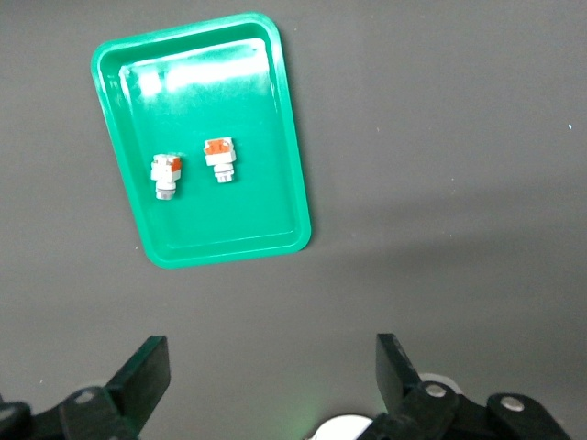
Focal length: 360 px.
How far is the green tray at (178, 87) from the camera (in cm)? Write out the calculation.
Real span ≈ 33.3 cm
Edges: (180, 27), (226, 261)
Span in pixels = √((226 − 180)² + (261 − 27)²) = 238 px
Depth = focal length × real span ÷ span in pixels = 360 × 33.3 ÷ 238 = 50.4 cm
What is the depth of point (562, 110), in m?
0.478
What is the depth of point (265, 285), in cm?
58.8
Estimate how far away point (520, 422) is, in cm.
8.9
